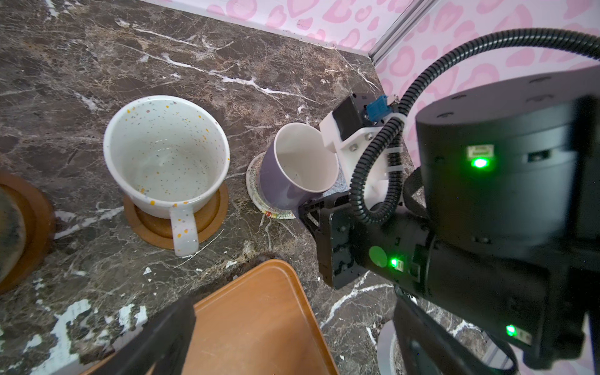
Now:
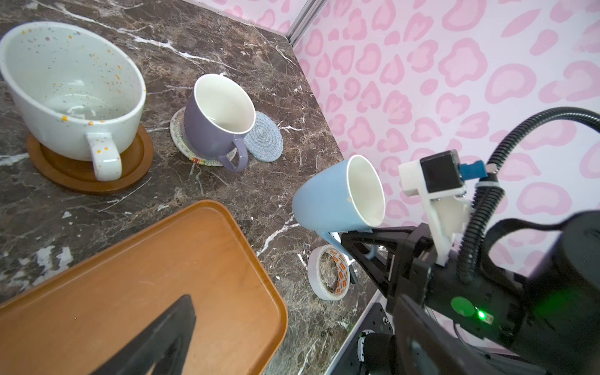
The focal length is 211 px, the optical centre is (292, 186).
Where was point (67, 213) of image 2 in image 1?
[147, 269]
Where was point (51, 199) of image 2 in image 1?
[136, 253]
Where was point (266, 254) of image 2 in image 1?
[330, 326]
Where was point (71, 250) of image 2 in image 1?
[147, 309]
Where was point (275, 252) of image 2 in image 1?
[341, 324]
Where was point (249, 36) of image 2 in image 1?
[330, 61]
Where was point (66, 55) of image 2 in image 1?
[162, 121]
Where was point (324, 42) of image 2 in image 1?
[416, 60]
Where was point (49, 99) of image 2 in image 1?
[146, 155]
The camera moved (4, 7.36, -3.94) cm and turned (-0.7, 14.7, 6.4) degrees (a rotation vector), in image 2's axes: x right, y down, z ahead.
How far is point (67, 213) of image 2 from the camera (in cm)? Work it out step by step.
In image 1: (147, 269)
Lens distortion: small
Without the rotation = (147, 269) rotated by (0.7, -14.7, -6.4) degrees = (63, 309)
Disparity in y = 309 - 213 = 96 px
Pixels from centre = 309 - 186 = 123 px
Depth = (focal length * move down - pixels from centre * move ahead) / disparity = (211 * 7.36 - 123 * (-3.94)) / 96 = (1552.96 - (-484.62)) / 96 = 2037.58 / 96 = 21.2 cm
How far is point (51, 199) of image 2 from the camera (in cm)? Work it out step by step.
In image 1: (136, 253)
Lens distortion: small
Without the rotation = (136, 253) rotated by (0.7, -14.7, -6.4) degrees = (43, 293)
Disparity in y = 293 - 199 = 94 px
Pixels from centre = 293 - 186 = 107 px
Depth = (focal length * move down - pixels from centre * move ahead) / disparity = (211 * 7.36 - 107 * (-3.94)) / 94 = (1552.96 - (-421.58)) / 94 = 1974.54 / 94 = 21.0 cm
